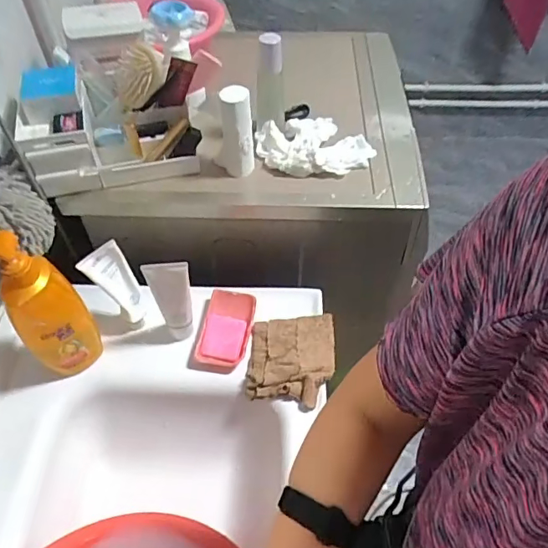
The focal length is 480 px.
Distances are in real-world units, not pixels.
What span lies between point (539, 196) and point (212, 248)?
0.667m

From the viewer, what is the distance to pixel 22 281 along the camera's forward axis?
56.2 centimetres

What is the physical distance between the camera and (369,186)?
78.3 centimetres

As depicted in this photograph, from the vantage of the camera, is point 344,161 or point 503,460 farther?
point 344,161

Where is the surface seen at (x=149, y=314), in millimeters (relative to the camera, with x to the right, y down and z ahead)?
(-195, 63, 757)

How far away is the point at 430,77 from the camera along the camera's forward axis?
6.314ft

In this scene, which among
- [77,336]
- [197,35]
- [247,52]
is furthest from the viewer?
[247,52]

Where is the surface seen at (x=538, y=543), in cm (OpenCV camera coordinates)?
(14.2, 14.5, 26.0)

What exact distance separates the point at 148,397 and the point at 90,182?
13.46 inches

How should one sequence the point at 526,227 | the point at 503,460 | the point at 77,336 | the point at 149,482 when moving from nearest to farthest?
the point at 526,227 < the point at 503,460 < the point at 77,336 < the point at 149,482

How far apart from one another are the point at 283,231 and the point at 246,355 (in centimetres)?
21.7

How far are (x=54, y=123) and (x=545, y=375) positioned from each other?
2.365 feet

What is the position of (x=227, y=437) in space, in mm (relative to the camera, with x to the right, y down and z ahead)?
(-72, 249, 736)

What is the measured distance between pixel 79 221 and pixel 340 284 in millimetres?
455

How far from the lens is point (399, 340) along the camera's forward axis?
35.4cm

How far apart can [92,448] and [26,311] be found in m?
0.262

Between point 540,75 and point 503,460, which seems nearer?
point 503,460

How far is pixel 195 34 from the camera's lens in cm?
87.9

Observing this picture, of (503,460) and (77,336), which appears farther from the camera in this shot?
(77,336)

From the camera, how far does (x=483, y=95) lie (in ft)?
6.561

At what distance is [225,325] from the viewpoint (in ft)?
2.416

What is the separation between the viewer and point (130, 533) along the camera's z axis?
1.999 feet

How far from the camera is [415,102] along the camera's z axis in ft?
6.315
